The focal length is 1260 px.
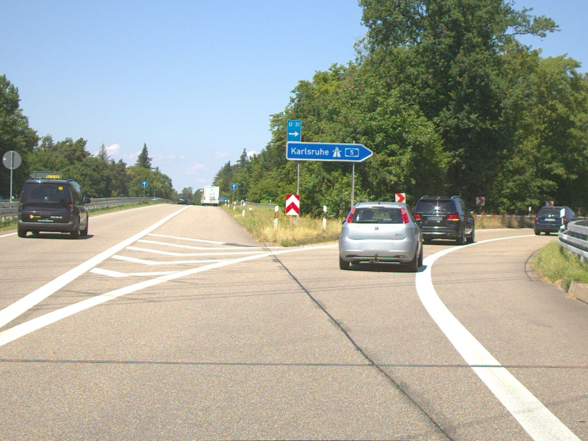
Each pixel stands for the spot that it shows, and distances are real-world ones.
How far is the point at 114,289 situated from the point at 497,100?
5813 centimetres

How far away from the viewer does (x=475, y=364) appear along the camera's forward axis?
1169cm

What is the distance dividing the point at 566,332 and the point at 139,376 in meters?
6.21

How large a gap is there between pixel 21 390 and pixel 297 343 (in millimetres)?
4120

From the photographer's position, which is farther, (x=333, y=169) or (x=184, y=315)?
(x=333, y=169)

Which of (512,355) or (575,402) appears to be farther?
(512,355)

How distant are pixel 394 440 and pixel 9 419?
2.62 metres

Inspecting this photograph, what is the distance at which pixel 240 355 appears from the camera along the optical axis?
1213 cm

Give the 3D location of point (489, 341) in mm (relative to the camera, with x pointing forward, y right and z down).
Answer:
(13638, 2121, 1301)

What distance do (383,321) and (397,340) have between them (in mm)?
1978

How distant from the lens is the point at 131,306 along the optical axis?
54.9 feet

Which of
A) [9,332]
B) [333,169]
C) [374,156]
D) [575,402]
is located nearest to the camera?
[575,402]

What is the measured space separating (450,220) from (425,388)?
110 ft

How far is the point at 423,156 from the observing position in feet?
219

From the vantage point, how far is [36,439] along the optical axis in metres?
7.82

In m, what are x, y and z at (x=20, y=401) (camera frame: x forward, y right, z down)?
(9.21, -1.99, 1.31)

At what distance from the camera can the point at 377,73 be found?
2977 inches

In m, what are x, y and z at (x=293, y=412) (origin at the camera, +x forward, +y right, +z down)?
(8.94, 0.00, 1.35)

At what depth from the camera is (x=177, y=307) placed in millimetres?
17100

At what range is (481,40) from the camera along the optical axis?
237ft

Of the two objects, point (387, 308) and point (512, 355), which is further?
point (387, 308)

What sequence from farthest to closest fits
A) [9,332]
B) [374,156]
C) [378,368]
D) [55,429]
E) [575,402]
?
[374,156] > [9,332] > [378,368] > [575,402] > [55,429]

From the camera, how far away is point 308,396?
9647 millimetres
